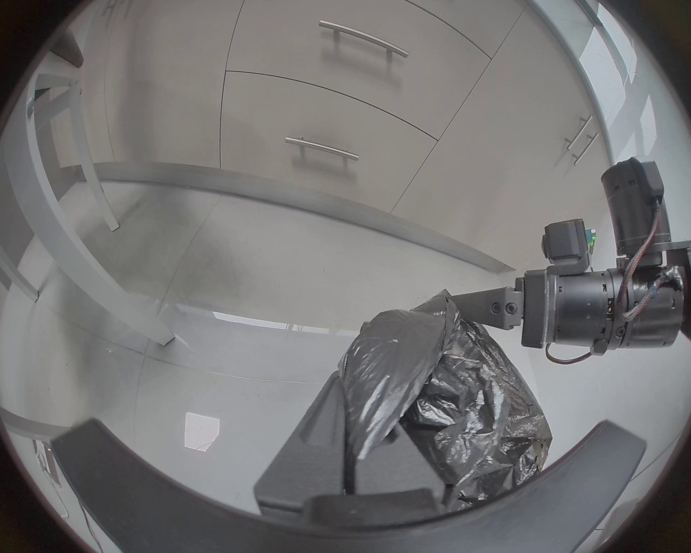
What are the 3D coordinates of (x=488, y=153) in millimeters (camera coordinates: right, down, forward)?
(345, -298, 325)

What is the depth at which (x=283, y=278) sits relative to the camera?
0.396 metres

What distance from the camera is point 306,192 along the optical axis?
48.6 cm

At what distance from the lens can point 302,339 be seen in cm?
34.0

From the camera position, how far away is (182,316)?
0.272 meters

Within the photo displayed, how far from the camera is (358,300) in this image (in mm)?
436

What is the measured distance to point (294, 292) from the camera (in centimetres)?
38.9

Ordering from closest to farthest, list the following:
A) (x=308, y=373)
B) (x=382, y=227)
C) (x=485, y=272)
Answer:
(x=308, y=373) → (x=382, y=227) → (x=485, y=272)

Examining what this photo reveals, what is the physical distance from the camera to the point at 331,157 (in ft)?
1.195

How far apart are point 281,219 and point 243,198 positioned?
14.5 centimetres

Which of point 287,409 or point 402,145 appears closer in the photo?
point 287,409

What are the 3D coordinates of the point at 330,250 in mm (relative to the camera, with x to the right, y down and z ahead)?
(-40, -73, 493)

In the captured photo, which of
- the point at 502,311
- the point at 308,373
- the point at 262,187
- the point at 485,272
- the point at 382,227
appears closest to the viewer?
the point at 502,311

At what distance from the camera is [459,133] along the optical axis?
0.987 ft

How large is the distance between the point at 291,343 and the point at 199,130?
0.493m

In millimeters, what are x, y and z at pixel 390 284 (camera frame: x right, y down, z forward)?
(125, 19, 505)

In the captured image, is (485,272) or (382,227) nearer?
(382,227)

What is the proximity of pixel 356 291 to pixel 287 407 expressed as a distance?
0.948 ft

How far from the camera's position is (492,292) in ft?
0.346

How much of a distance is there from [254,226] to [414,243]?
0.542 metres

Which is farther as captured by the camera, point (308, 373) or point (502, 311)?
point (308, 373)

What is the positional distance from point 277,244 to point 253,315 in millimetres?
190

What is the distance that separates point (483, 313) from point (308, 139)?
0.416 meters
